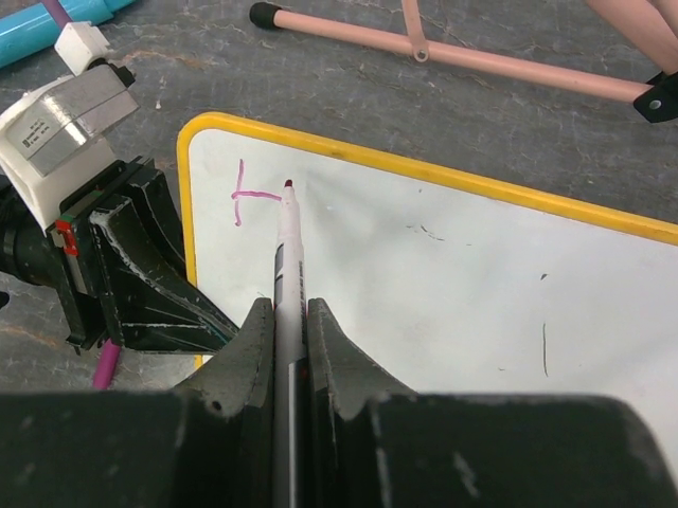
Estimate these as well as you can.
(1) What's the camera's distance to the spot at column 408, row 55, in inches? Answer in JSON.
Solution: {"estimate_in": 14.3}
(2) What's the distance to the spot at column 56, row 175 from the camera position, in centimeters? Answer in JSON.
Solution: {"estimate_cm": 19.9}
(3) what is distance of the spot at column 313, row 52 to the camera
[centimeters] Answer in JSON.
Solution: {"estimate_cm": 39.5}
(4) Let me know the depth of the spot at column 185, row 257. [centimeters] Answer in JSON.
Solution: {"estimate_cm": 24.0}
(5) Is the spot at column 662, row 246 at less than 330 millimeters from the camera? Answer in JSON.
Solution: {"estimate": true}
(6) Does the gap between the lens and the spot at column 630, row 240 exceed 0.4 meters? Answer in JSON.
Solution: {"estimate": false}
